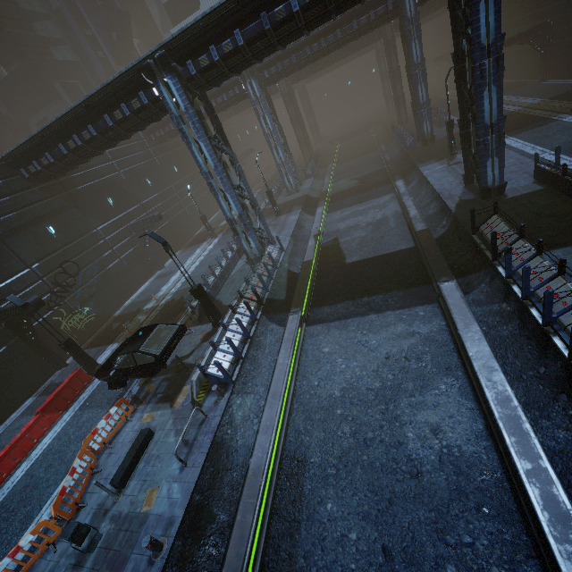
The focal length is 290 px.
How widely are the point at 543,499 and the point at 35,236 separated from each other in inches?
1055

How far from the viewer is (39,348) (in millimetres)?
17594

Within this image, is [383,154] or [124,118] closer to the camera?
[124,118]

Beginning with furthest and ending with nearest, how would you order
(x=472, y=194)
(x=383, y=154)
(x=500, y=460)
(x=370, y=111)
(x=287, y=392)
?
(x=370, y=111), (x=383, y=154), (x=472, y=194), (x=287, y=392), (x=500, y=460)

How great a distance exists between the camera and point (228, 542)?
7086 millimetres

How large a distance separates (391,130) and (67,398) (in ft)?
145

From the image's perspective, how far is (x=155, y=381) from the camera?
522 inches

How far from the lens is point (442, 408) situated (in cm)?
836

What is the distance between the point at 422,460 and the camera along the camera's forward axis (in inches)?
296

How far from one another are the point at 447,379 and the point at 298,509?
5831 millimetres

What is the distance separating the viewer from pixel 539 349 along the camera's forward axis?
26.2 feet

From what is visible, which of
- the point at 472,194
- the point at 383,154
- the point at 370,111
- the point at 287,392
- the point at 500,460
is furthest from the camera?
the point at 370,111

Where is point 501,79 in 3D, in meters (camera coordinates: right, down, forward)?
(9.04, -8.66, 11.98)

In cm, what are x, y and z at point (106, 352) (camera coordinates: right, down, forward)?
(-1112, 413, 1775)

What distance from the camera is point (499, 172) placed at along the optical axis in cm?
1384

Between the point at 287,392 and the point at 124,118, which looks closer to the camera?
the point at 287,392

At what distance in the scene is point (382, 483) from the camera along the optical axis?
24.5 ft

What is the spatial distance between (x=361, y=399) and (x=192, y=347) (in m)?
8.68

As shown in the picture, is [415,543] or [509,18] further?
[509,18]

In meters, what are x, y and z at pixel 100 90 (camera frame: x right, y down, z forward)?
(-9.64, -10.15, 14.87)

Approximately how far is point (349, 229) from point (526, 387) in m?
15.2

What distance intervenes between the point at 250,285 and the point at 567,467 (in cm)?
1314

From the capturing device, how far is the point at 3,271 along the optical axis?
678 inches
